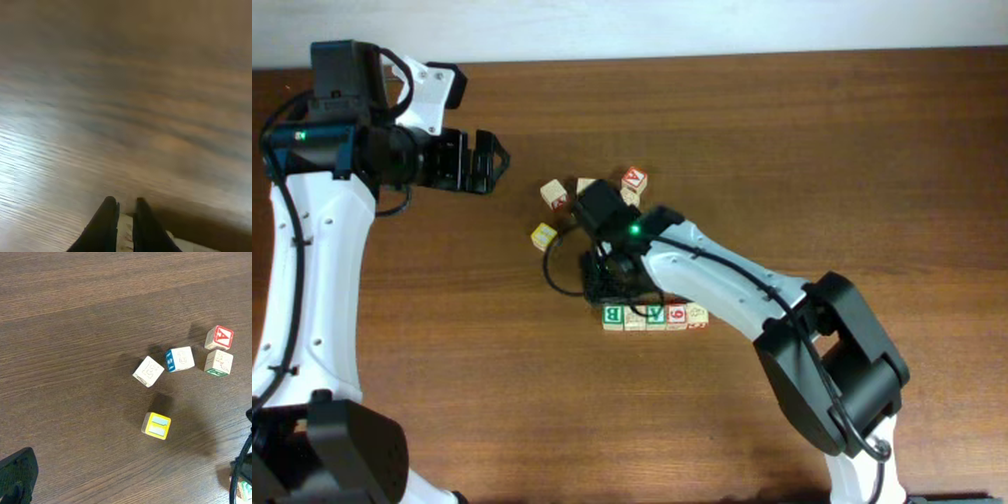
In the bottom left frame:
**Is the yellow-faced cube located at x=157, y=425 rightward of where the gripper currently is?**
Yes.

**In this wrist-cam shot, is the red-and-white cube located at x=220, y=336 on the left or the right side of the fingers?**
Right.

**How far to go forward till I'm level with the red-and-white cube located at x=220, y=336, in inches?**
10.7 in.

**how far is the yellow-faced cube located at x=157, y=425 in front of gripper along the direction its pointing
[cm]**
17.6 cm.

